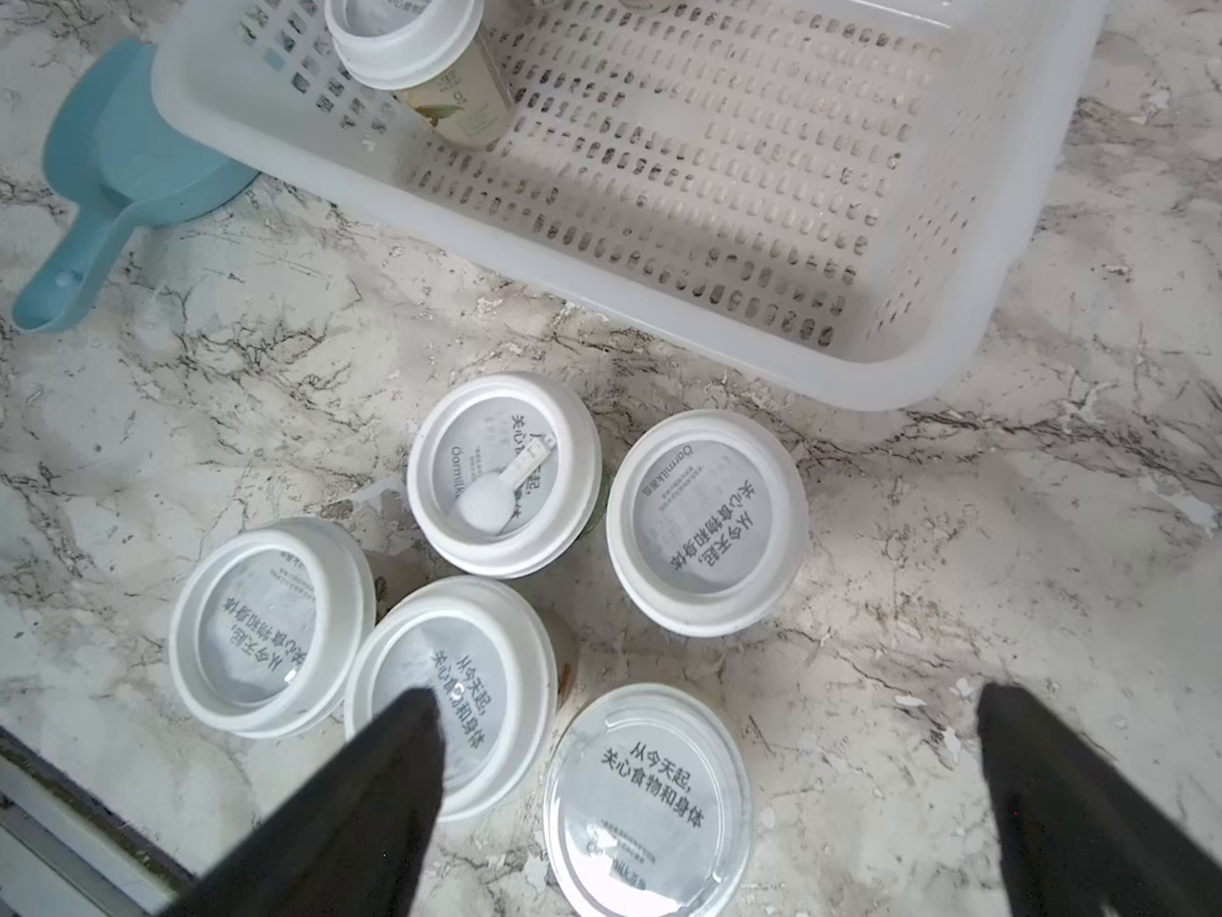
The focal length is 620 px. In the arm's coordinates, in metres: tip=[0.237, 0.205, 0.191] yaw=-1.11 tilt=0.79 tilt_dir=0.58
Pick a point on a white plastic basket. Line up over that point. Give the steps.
White plastic basket: pixel (768, 174)
Where the gripper would land: (747, 645)
Error right in the picture ≈ 0.015 m
Error up in the picture ≈ 0.214 m
Picture right, in the arm's axes = (cos(yaw), sin(yaw)) = (cos(-1.11), sin(-1.11)) = (0.445, -0.896)
Picture up, in the arm's axes = (-sin(yaw), cos(yaw)) = (0.896, 0.445)
Move = error right * picture right + error up * picture up = 0.015 * (0.445, -0.896) + 0.214 * (0.896, 0.445) = (0.198, 0.082) m
Goal = tip + move = (0.237, 0.205) + (0.198, 0.082) = (0.435, 0.287) m
Length of the move = sqrt(0.198^2 + 0.082^2) = 0.214 m
Lined up before the move (within 0.02 m)? 0.214 >= 0.02, so no
